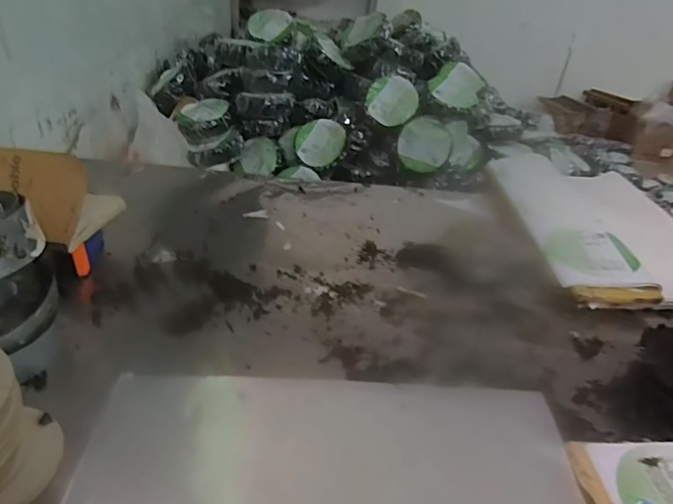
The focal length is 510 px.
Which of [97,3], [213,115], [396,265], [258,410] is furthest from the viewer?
[213,115]

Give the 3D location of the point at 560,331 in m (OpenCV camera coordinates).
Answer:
(0.351, 0.125, 0.796)

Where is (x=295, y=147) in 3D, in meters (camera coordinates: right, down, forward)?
(-0.120, -0.309, 1.507)

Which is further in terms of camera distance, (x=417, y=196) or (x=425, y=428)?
(x=417, y=196)

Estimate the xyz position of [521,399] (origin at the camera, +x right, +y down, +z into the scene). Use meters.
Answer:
(0.243, 0.194, 0.669)

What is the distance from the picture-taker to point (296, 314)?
2.546 feet

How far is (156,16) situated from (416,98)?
2.915 feet

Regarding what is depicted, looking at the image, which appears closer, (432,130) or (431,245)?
(431,245)

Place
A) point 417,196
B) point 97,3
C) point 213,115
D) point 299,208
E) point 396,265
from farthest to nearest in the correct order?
point 213,115 > point 97,3 > point 417,196 > point 299,208 > point 396,265

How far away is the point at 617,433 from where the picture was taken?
64.8cm

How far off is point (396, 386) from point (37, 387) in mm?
449

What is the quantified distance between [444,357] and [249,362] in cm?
27.4

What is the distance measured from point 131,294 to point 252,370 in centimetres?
25.3

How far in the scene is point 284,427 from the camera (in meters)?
0.572

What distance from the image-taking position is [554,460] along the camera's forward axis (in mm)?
586

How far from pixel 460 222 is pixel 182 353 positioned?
2.010 ft

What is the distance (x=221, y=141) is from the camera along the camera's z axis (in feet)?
4.874

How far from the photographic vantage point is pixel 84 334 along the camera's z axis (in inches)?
28.25

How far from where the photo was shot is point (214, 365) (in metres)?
0.682

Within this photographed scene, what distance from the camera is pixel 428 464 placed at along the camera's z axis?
58.7cm

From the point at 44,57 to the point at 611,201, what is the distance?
3.931 feet

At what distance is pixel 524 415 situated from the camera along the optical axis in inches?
25.48

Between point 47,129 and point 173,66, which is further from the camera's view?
point 173,66
